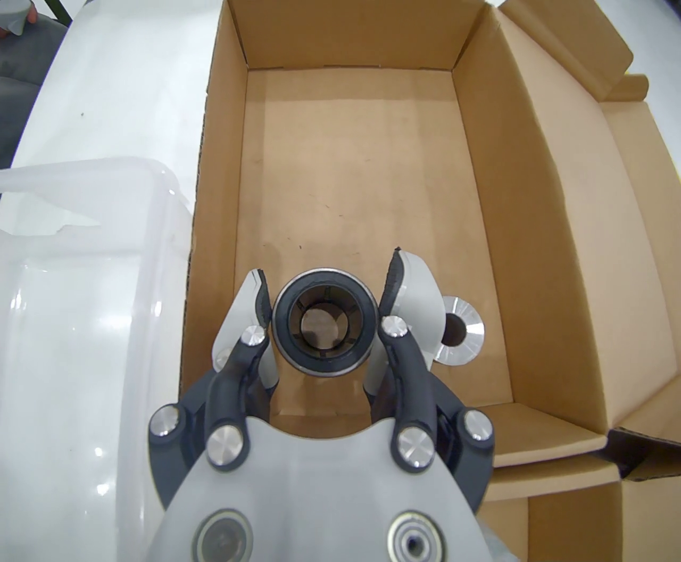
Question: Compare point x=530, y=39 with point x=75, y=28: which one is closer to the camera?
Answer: point x=530, y=39

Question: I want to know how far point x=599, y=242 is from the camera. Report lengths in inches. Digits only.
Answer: 5.9

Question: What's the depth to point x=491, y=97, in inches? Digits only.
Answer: 7.6

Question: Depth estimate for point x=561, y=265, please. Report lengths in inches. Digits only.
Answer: 5.7

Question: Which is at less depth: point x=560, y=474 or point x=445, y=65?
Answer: point x=560, y=474

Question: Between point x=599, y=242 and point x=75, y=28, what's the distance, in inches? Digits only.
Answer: 22.0

